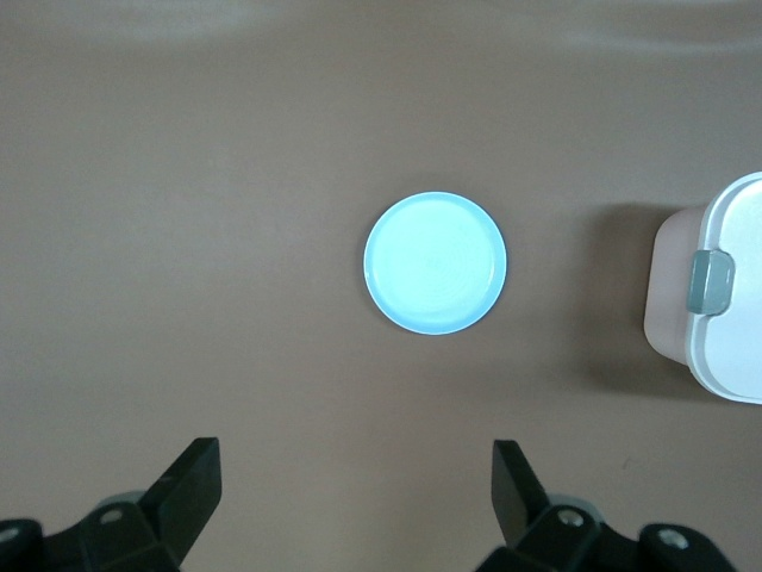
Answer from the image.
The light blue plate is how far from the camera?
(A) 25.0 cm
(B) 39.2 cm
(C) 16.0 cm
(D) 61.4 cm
(D)
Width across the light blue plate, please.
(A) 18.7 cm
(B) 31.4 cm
(A)
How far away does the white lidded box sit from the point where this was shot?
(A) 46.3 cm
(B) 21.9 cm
(A)
